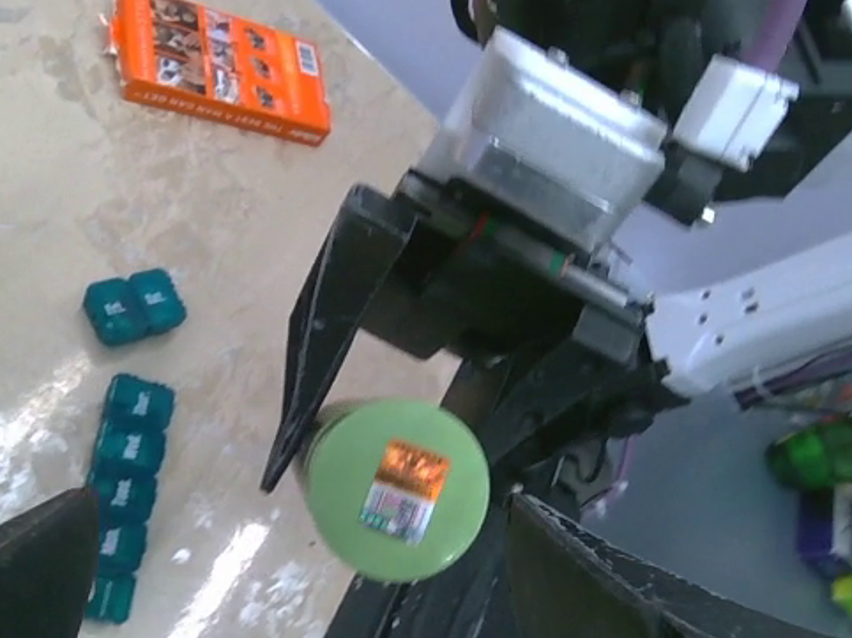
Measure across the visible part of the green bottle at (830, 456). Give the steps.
Actual size ≈ 6.8 cm
Opposite edges: (824, 422), (836, 483)
Size in the image = sqrt((836 - 824)^2 + (483 - 422)^2) = 62 px
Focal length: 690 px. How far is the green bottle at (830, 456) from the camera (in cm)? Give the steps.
Distance = focal length * actual size / size in the image = 690 * 6.8 / 62 = 75.7 cm
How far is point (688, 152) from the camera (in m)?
0.15
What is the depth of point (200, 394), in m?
0.47
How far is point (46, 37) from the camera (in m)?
0.51
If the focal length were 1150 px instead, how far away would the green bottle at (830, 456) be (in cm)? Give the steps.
Distance = focal length * actual size / size in the image = 1150 * 6.8 / 62 = 126.1 cm
